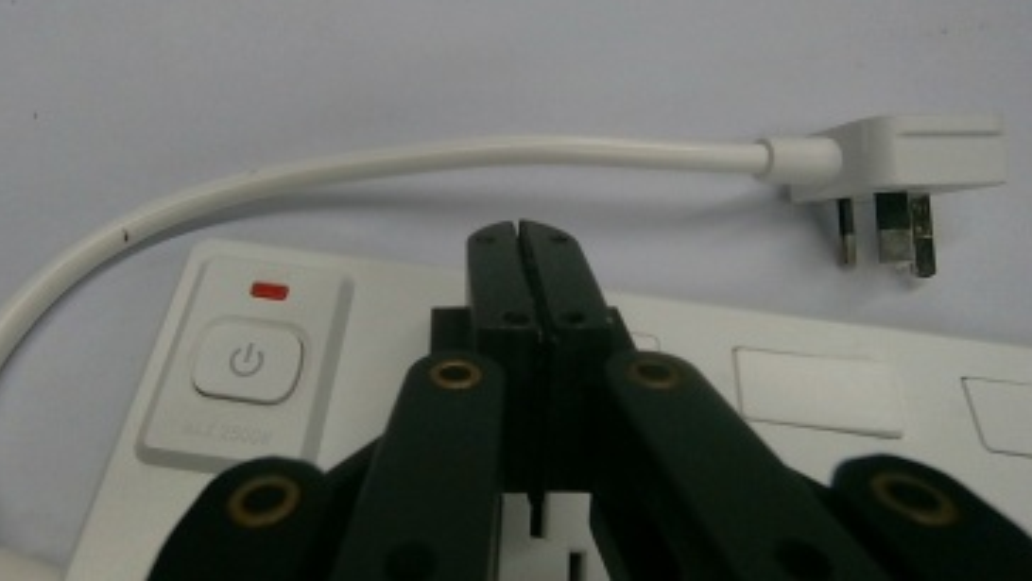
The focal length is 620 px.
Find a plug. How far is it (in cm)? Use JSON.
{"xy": [914, 157], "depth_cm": 13.3}
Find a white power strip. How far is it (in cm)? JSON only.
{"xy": [293, 338], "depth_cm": 10.9}
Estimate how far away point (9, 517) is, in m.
0.12
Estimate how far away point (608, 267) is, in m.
0.15
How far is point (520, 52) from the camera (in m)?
0.19
